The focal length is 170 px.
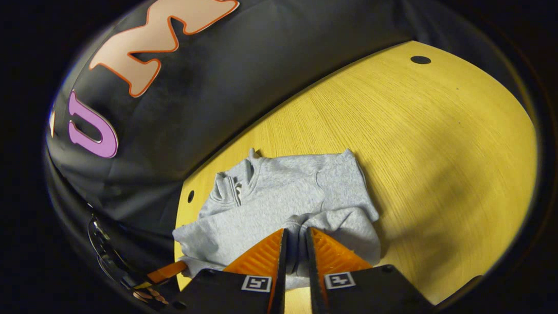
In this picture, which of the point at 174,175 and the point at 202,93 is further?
the point at 174,175

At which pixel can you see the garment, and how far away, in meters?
(343, 183), 0.188 meters

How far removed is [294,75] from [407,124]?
0.297 m

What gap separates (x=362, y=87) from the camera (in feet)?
1.000

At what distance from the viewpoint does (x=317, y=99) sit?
377 millimetres

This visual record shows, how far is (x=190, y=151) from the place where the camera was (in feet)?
1.543

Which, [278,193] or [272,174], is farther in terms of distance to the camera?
[272,174]

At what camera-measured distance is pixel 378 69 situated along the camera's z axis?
0.992ft

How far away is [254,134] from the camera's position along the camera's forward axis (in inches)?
18.11

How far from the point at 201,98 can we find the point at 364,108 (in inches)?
14.26

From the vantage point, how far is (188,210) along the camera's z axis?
509 mm

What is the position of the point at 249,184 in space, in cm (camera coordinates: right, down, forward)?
(-5.9, 6.1, 32.0)

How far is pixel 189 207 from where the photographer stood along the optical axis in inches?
20.40

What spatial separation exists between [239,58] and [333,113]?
0.247 m

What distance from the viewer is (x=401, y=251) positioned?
11.7cm

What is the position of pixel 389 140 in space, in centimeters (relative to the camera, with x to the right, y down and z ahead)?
(16.4, -3.0, 20.8)

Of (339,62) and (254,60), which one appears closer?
(254,60)

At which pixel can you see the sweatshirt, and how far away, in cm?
[281, 203], 23.1 cm

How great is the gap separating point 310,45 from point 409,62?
26.0cm
